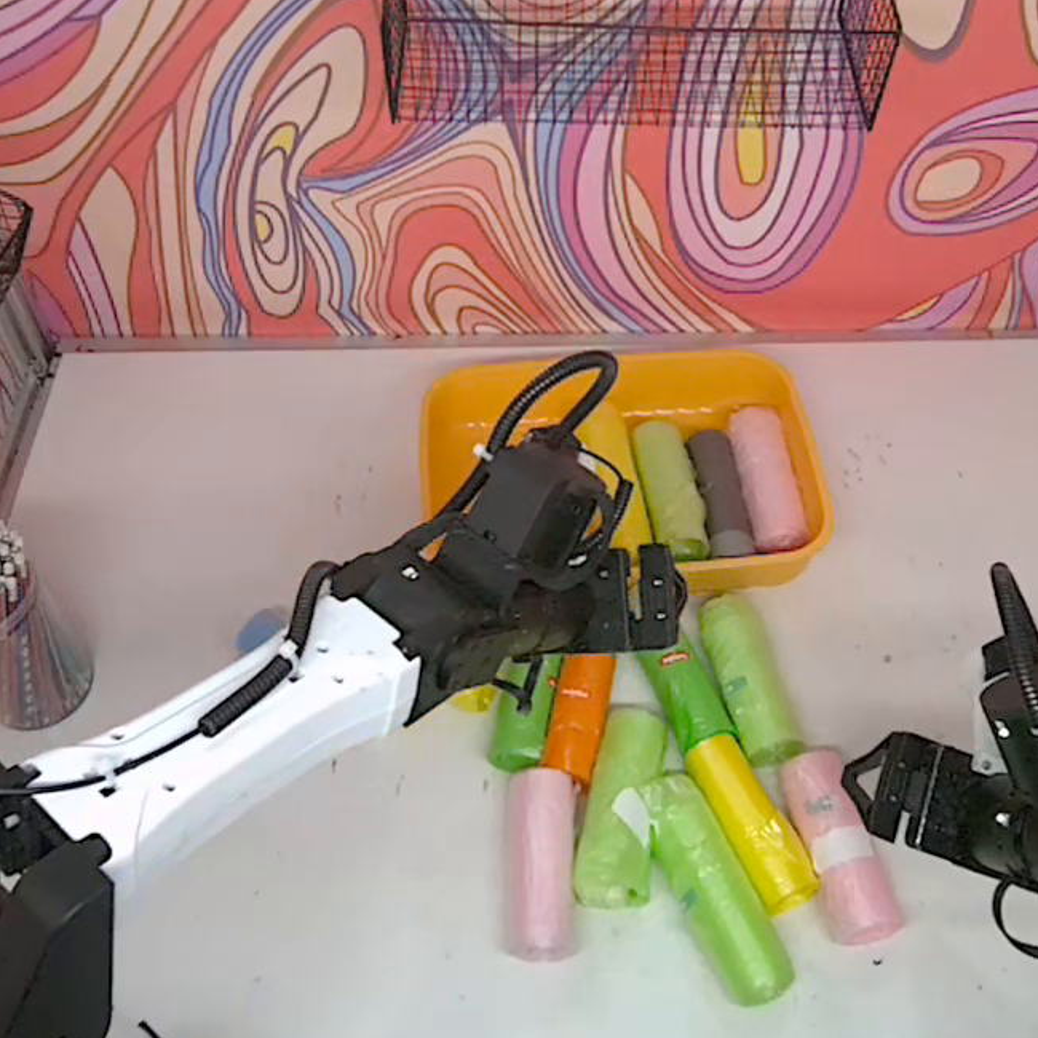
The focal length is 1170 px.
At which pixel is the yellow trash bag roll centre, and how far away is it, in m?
(744, 812), 0.872 m
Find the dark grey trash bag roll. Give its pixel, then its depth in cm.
(716, 473), 106.8 cm
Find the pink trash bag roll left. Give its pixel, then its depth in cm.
(542, 807), 86.8 cm
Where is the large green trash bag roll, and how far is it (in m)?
(741, 952), 0.807 m
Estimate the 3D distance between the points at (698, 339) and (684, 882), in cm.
60.4
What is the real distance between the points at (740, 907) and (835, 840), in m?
0.09
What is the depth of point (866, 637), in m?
1.01
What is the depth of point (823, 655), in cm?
99.2
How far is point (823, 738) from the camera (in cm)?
93.8
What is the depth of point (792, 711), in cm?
94.8
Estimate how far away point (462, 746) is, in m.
0.93
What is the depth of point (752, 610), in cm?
100.3
